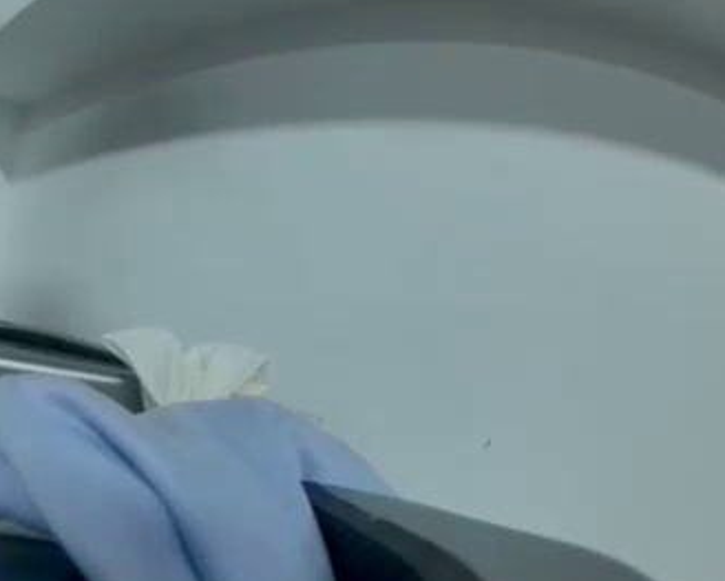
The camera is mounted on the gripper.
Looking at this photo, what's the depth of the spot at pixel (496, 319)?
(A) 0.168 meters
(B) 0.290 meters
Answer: B
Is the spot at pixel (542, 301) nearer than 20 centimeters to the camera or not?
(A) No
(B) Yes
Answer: A
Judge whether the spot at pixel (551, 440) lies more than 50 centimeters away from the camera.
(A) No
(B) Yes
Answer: A
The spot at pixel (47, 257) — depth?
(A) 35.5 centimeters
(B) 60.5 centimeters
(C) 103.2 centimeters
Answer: A
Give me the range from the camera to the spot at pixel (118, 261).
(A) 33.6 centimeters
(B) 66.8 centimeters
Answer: A
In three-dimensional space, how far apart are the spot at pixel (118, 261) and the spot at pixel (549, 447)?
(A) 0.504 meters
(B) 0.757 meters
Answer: A
